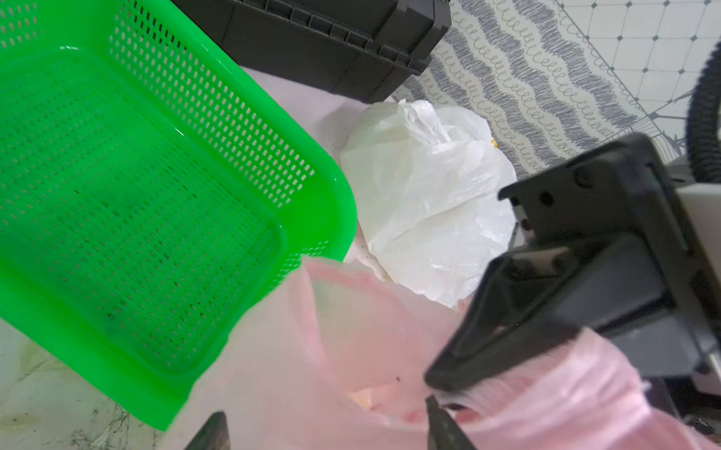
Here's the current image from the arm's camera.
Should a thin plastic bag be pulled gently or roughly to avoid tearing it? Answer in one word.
Gently
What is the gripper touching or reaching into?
The gripper is reaching into a pink plastic bag.
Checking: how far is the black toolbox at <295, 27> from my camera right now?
44.3 centimeters
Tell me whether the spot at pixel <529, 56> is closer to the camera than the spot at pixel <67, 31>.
no
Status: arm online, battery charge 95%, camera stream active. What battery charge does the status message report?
The battery charge is reported as 95%.
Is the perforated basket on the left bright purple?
No, it's green.
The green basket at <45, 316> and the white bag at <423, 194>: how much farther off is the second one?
24.2 centimeters
